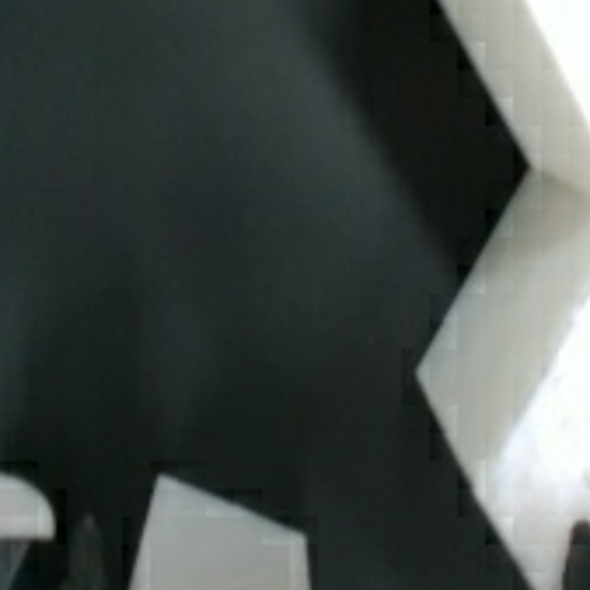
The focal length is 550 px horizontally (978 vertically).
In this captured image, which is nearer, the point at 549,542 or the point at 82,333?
the point at 549,542

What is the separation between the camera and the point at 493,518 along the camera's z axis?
8.1 cm

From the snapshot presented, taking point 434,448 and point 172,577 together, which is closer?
point 172,577

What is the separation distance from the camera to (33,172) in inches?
3.89

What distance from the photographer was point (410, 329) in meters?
0.11

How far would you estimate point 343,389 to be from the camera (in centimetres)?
10.8

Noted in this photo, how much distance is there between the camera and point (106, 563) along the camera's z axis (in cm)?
11.0

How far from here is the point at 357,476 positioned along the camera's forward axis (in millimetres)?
111

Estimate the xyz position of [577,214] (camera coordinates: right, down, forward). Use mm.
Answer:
(44, -7, 86)

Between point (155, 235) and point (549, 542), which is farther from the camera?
point (155, 235)

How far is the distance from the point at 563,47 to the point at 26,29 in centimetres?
8.5

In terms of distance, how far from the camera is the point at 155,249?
0.10 meters

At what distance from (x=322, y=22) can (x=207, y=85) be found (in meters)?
0.02

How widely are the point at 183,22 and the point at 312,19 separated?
0.02 metres

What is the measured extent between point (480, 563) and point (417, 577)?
13mm

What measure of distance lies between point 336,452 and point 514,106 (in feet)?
0.16

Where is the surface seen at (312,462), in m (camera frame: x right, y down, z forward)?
(0.003, 0.019, 0.110)

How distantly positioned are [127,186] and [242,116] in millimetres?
22

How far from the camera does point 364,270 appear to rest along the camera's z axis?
105 millimetres

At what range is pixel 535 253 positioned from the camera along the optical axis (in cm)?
9.1

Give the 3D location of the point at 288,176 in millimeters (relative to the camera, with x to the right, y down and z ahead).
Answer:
(-1, -12, 102)
